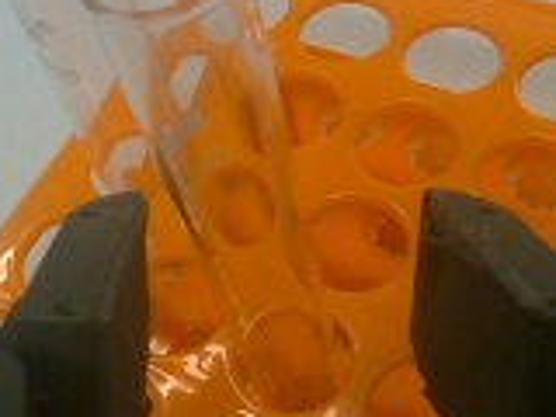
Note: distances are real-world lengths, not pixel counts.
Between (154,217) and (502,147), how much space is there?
6.2 cm

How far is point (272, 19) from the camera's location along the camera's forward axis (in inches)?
6.52

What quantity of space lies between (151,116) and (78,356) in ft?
0.08

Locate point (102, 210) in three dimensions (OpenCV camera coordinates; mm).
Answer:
(-23, 0, 96)

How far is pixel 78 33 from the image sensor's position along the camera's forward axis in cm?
9.8

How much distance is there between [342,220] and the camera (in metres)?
0.13

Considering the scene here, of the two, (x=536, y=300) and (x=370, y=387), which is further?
(x=370, y=387)

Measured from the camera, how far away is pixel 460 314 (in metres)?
0.09

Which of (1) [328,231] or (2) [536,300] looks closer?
(2) [536,300]

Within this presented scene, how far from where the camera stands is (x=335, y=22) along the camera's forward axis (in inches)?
6.35

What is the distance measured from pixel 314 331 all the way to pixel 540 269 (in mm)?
42

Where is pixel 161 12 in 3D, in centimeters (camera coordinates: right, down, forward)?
(-1.0, -1.7, 6.6)

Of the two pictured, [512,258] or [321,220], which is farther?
[321,220]

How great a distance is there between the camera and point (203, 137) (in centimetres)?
7.8

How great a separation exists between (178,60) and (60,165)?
0.08 metres

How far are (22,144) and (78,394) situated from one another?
156 millimetres

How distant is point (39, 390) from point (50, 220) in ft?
0.23

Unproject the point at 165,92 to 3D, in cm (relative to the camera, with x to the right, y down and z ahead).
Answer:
(-1.1, -1.1, 7.3)

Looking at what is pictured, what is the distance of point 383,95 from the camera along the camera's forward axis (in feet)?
0.48

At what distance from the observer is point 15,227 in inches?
5.43

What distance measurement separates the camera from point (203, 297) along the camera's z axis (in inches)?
4.92
